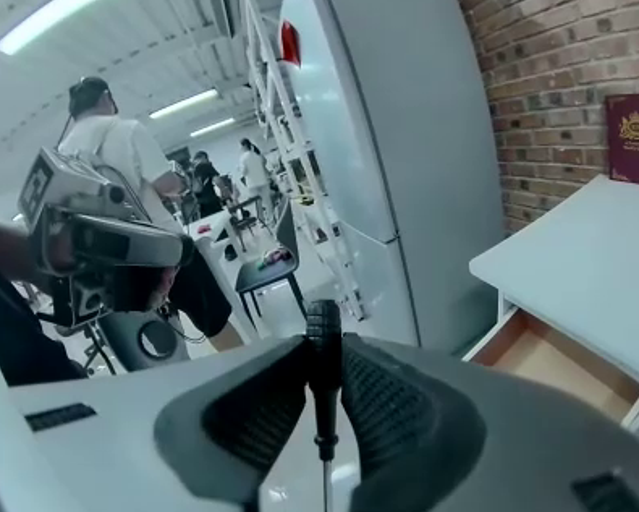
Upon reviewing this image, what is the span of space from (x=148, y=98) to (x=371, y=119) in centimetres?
400.8

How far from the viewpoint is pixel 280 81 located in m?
0.906

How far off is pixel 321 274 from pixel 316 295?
296 millimetres

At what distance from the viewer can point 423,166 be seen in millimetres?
652

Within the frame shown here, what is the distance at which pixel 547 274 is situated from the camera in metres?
0.298

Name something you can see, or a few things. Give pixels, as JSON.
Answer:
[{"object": "screwdriver", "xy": [324, 431]}, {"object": "drawer", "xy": [567, 365]}]

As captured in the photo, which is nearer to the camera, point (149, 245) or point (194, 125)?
point (149, 245)

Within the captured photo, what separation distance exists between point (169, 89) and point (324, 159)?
3575mm

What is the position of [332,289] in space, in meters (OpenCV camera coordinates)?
(0.096, 0.250, 1.837)

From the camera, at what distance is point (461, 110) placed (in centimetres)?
62.3

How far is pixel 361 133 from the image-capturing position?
0.570 m

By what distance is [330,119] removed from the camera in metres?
0.670

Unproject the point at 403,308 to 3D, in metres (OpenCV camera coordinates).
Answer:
(0.288, 0.187, 0.823)

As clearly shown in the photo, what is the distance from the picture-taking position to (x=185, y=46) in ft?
6.393

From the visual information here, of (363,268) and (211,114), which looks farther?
(211,114)

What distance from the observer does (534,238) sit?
1.220ft

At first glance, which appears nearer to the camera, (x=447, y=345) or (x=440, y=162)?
(x=440, y=162)

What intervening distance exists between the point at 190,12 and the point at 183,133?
1826 mm
